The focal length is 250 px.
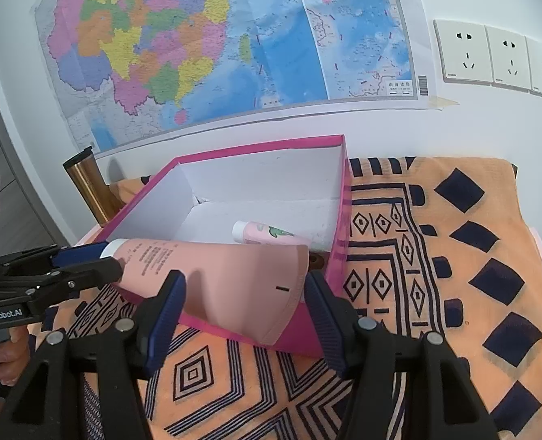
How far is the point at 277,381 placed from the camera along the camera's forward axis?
195 mm

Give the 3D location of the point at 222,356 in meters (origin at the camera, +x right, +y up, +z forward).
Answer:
(-0.046, -0.142, 0.227)

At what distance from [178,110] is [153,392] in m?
0.46

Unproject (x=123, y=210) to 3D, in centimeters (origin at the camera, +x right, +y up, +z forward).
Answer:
(-21.2, 1.3, 31.4)

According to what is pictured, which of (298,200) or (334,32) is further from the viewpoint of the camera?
(298,200)

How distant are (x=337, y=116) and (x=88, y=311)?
49.4cm

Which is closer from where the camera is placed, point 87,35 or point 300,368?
point 300,368

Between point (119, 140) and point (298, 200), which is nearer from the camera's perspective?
point (298, 200)

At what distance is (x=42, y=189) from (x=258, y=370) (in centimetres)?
152.5

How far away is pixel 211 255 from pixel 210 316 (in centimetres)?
3.6

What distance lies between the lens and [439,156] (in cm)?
30.2

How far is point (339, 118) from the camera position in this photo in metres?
0.34

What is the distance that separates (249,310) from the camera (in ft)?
0.39

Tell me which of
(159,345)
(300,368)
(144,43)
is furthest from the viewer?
(144,43)

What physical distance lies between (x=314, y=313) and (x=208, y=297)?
0.06m

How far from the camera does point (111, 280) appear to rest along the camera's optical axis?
0.481ft

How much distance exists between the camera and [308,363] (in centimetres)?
20.5

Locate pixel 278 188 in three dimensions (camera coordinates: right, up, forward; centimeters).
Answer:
(1.2, 4.9, 39.2)

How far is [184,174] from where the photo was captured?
431 millimetres

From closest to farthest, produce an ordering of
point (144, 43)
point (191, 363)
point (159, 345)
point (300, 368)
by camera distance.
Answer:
point (159, 345) → point (300, 368) → point (191, 363) → point (144, 43)

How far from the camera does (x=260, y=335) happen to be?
11.7 cm

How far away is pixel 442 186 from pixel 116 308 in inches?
19.95

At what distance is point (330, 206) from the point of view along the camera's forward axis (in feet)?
1.20
